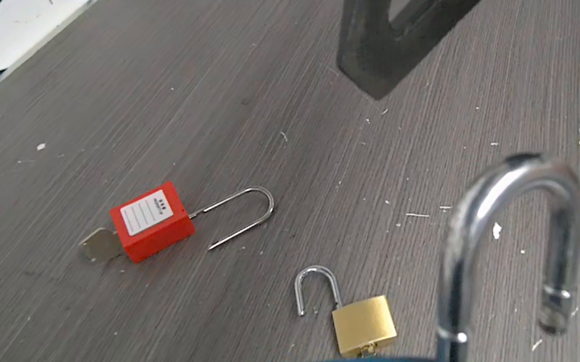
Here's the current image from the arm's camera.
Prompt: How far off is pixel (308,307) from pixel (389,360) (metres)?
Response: It comes to 0.231 metres.

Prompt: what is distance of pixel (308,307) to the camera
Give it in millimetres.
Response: 313 millimetres or so.

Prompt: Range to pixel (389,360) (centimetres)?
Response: Estimated at 8.6 centimetres.

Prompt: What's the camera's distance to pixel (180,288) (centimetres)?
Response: The camera is 34.2 centimetres from pixel (180,288).

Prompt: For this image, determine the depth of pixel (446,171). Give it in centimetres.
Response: 36.3 centimetres or so.

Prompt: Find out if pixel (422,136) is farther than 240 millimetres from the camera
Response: yes

